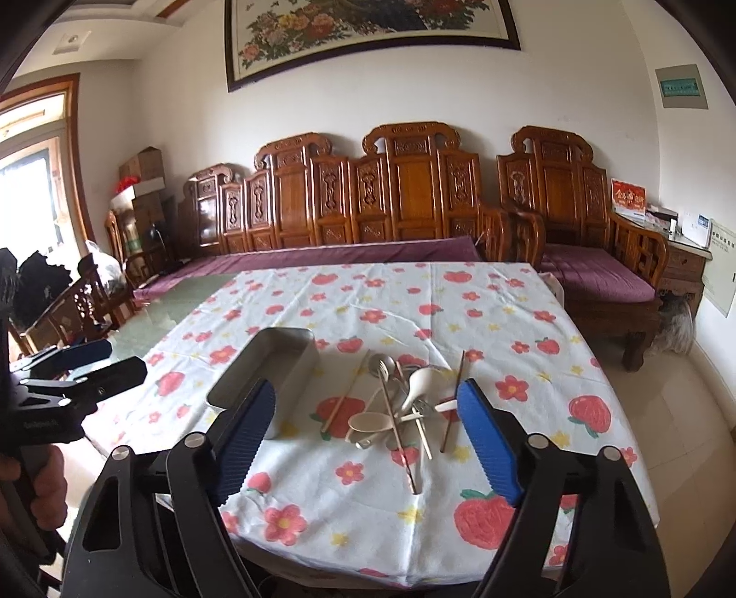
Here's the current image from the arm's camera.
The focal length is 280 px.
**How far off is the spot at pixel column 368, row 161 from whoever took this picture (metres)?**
Approximately 1.373 metres.

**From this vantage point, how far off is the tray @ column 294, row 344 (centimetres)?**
Approximately 52.2 centimetres.

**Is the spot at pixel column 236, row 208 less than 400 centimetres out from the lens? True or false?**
True.

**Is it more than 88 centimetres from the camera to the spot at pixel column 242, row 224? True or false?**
True.

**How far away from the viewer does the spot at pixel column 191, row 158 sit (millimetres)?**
Approximately 1585 millimetres.

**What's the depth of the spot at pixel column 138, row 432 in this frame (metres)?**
Approximately 0.351 metres.

